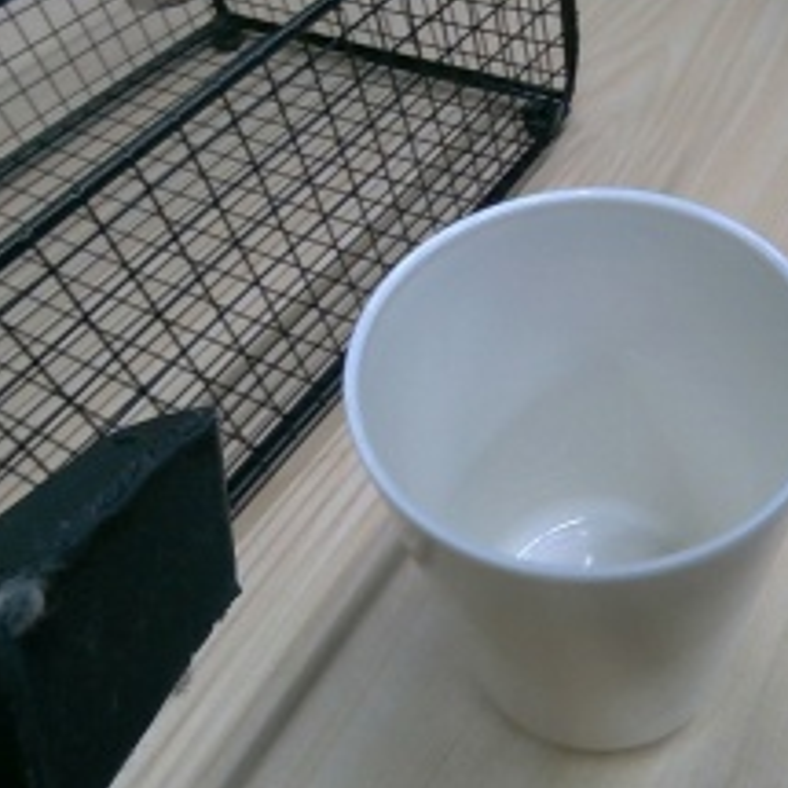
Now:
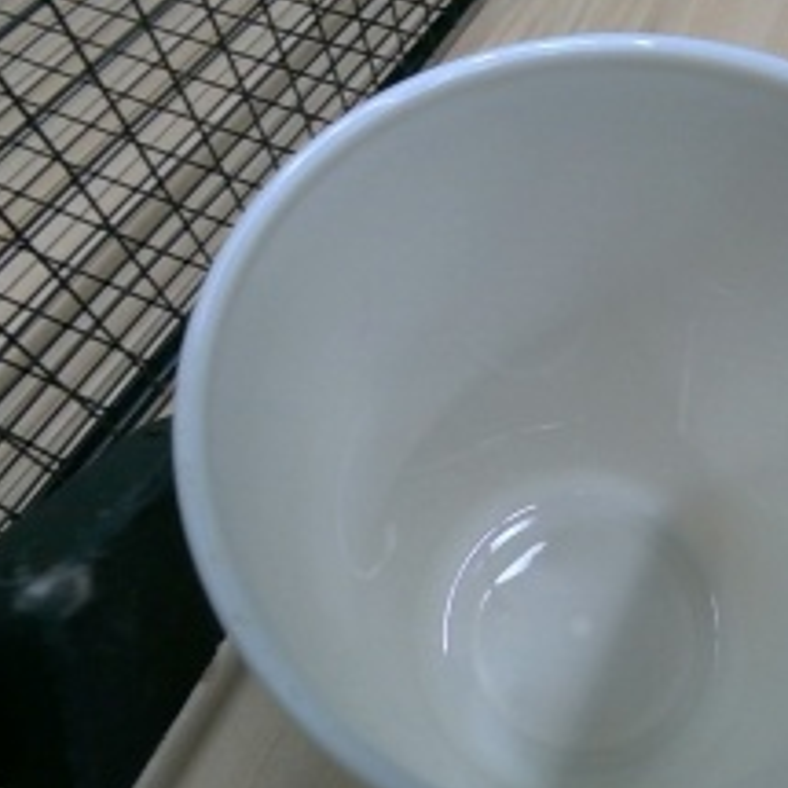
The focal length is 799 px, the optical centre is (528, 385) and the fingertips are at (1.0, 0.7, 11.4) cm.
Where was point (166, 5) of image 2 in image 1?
[323, 168]
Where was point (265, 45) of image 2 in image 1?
[381, 192]
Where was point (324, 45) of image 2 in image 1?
[423, 191]
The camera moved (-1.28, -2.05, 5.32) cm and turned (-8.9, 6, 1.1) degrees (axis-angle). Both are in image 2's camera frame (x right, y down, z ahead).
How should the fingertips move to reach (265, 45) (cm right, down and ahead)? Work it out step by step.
In image 1: (381, 192)
Lens distortion: small, but the parallax is too slight for a reliable depth
Depth by eye: about 23.0 cm
Right of the camera = (x - centre x) * depth / focal length = (265 - 528) * 23.0 / 799 = -7.6 cm
Down from the camera = (y - centre y) * depth / focal length = (45 - 385) * 23.0 / 799 = -9.8 cm
Offset = (right, down, depth) - fingertips = (-7.6, -9.8, 23.0) - (1.0, 0.7, 11.4) = (-8.6, -10.5, 11.6) cm
Is that point where the fingertips would close? no
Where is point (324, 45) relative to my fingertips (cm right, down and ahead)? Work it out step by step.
In image 1: (423, 191)
Lens distortion: small
Corrected for the turn = (423, 191) rotated by (8.9, -6, -1.1) degrees = (323, 51)
Shift in y = 51 - 45 = 6 px, too small to triangulate
Depth by eye: about 22.2 cm
Right of the camera = (x - centre x) * depth / focal length = (324 - 528) * 22.2 / 799 = -5.7 cm
Down from the camera = (y - centre y) * depth / focal length = (45 - 385) * 22.2 / 799 = -9.4 cm
Offset = (right, down, depth) - fingertips = (-5.7, -9.4, 22.2) - (1.0, 0.7, 11.4) = (-6.7, -10.1, 10.8) cm
Is that point where the fingertips would close? no
